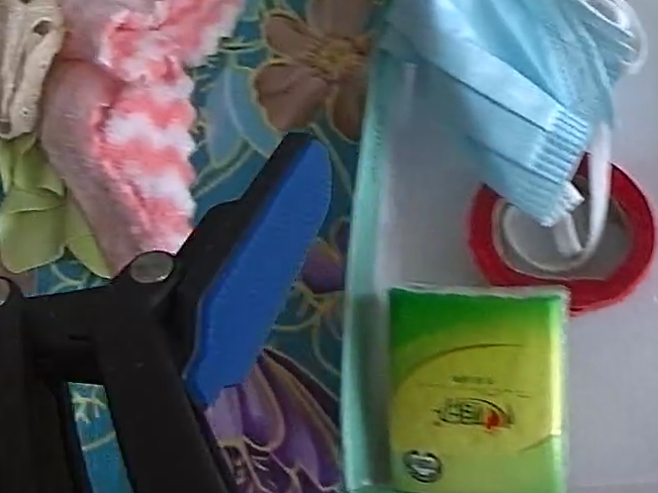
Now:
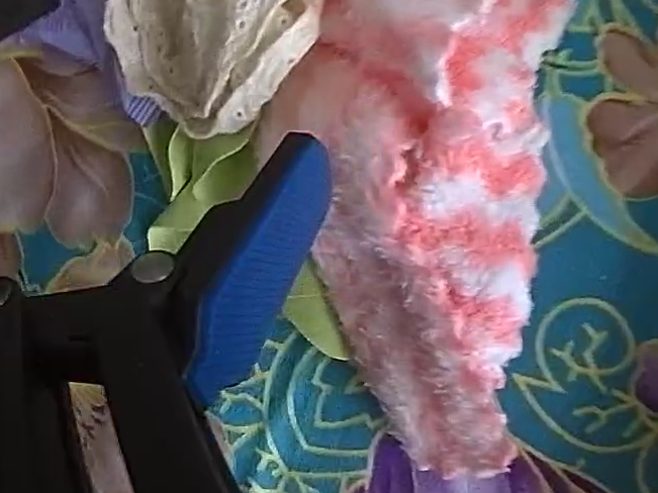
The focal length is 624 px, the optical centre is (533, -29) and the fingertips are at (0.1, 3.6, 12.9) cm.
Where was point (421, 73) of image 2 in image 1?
[92, 48]
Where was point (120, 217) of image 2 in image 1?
out of view
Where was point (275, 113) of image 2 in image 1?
[45, 108]
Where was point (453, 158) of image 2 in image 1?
[126, 105]
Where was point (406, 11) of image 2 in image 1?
[91, 14]
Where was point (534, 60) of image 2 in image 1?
[211, 44]
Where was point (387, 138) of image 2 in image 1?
[91, 99]
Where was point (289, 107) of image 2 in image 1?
[50, 100]
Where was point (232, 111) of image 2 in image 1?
[19, 110]
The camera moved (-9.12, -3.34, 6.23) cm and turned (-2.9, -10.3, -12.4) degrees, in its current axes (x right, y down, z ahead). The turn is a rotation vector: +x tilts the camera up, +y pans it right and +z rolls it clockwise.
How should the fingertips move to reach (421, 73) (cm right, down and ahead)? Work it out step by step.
Same point in image 1: (92, 48)
Lens distortion: too large to triangulate
Estimated depth ≈ 13.1 cm
Right of the camera = (x − centre x) × depth / focal length = (421 − 533) × 13.1 / 624 = -2.4 cm
Down from the camera = (y − centre y) × depth / focal length = (73 − (-29)) × 13.1 / 624 = 2.1 cm
Offset = (right, down, depth) − fingertips = (-2.4, 2.1, 13.1) − (0.1, 3.6, 12.9) = (-2.5, -1.5, 0.2) cm
Is that point where the fingertips would close? maybe
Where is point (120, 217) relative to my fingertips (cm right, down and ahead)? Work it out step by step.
Same point in image 1: out of view, so can't triangulate
Estimated depth ≈ 16.4 cm
Right of the camera ≈ -13.9 cm
Down from the camera ≈ 8.3 cm
Offset = (right, down, depth) − fingertips = (-13.9, 8.3, 16.4) − (0.1, 3.6, 12.9) = (-14.0, 4.7, 3.5) cm
Is that point where the fingertips would close? no
